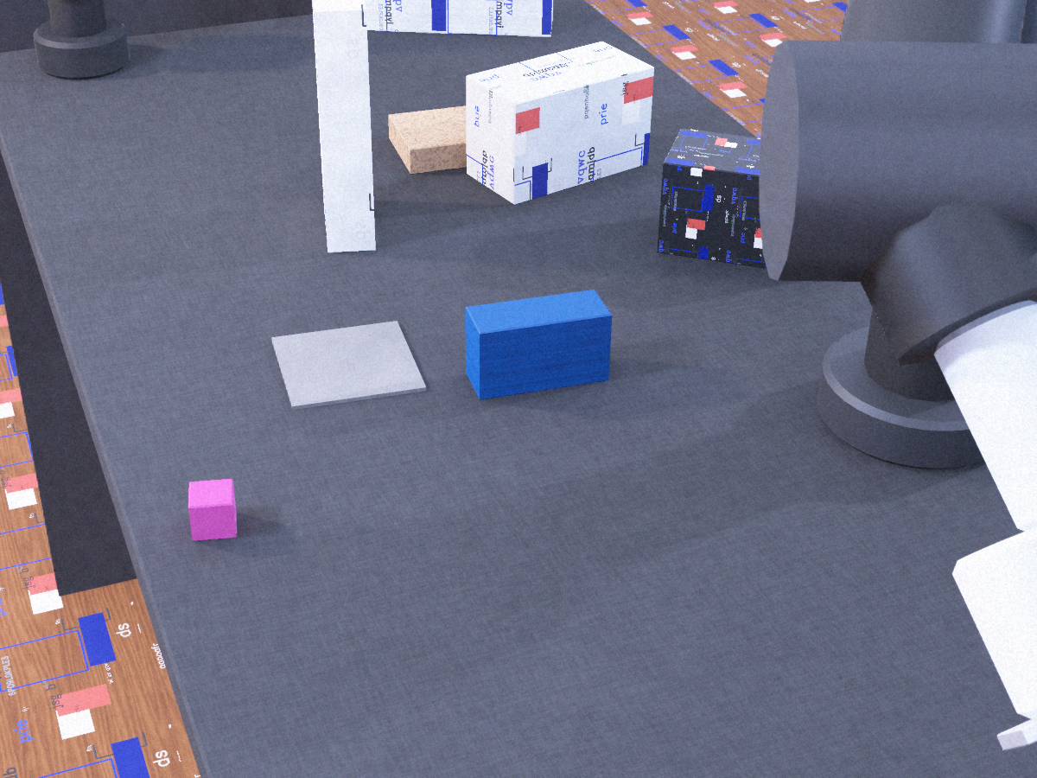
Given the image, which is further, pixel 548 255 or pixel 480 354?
pixel 548 255

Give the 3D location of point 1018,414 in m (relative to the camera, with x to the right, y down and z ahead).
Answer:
(0.182, 0.009, 0.582)

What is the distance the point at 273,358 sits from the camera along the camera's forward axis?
1.06 meters

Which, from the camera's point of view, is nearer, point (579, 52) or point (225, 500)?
point (225, 500)

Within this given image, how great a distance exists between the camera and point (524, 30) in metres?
1.56

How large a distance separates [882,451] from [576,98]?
420 millimetres

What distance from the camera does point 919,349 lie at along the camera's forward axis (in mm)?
608

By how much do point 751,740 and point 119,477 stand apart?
407 mm

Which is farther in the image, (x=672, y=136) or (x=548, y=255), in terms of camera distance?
(x=672, y=136)

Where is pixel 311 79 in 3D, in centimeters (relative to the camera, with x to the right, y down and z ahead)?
(-18.9, -28.3, 146.7)

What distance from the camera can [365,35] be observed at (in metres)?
1.10

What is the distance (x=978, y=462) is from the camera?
0.97m

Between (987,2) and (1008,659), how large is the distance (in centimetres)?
25.5

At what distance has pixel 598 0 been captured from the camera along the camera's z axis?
377.9 centimetres

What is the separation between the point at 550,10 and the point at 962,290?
1031 millimetres

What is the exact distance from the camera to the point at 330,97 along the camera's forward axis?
1.12 m

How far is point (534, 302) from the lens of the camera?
1030mm
